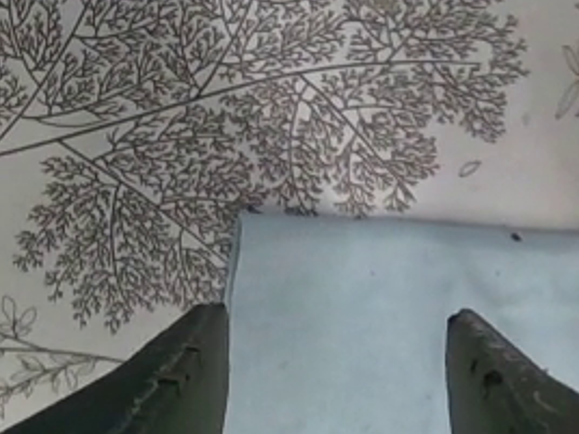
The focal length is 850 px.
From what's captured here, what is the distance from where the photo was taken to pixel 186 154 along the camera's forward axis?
182 mm

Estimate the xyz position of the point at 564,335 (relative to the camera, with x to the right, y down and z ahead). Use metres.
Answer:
(0.072, 0.031, 0.216)

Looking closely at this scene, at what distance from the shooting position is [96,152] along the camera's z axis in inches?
6.97

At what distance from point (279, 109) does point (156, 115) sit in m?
0.026

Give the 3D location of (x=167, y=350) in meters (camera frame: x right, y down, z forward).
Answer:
(-0.017, 0.019, 0.121)

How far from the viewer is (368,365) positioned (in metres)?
0.205

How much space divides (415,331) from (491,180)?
0.135 feet

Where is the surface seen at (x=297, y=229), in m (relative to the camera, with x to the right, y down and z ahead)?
(0.002, 0.003, 0.191)

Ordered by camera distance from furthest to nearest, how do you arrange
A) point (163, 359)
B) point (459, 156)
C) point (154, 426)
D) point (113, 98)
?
point (459, 156), point (113, 98), point (163, 359), point (154, 426)

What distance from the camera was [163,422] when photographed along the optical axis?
3.93 inches

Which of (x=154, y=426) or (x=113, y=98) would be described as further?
(x=113, y=98)

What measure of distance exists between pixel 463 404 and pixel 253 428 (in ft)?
0.273

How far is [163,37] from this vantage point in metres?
0.174

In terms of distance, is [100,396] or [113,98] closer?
[100,396]

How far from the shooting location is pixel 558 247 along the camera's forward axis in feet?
0.685

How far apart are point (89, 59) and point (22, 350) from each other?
0.064m

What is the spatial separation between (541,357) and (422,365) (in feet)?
0.109

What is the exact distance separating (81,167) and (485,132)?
0.300 ft

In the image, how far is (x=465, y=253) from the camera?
0.203 m

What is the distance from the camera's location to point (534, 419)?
92mm

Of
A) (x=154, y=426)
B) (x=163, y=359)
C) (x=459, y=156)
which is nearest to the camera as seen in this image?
(x=154, y=426)

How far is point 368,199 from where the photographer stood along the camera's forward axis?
7.62 inches

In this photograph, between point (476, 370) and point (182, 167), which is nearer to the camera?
point (476, 370)
